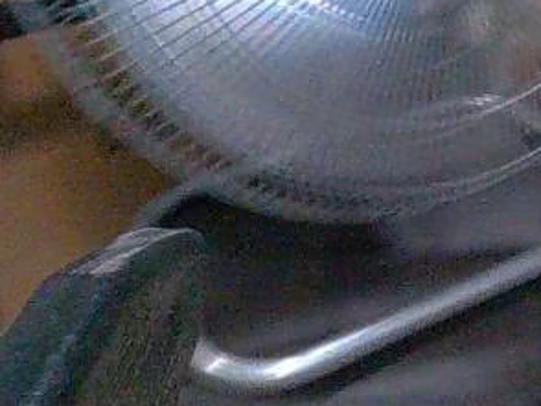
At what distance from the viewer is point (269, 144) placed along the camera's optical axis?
19.16 inches

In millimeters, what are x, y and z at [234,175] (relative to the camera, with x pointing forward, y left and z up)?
(497, 22, 18)

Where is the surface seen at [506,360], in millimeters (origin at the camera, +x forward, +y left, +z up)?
(540, -176, -119)

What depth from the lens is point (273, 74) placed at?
1.512 ft

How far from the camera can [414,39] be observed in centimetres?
44.7

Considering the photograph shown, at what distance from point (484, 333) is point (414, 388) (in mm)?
73

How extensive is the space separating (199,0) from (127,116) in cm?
8.2

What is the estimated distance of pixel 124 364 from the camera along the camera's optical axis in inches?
3.07

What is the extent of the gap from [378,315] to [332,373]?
60 mm

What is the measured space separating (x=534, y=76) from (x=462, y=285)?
171mm

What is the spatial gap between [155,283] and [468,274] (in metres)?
0.542

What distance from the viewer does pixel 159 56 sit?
0.448 m

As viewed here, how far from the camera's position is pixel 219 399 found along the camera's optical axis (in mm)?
544

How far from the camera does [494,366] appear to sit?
1.768 ft

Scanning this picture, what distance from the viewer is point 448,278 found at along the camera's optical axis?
1.952ft

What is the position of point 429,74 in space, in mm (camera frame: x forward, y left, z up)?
(466, -101, 82)

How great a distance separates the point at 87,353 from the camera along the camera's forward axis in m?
0.071
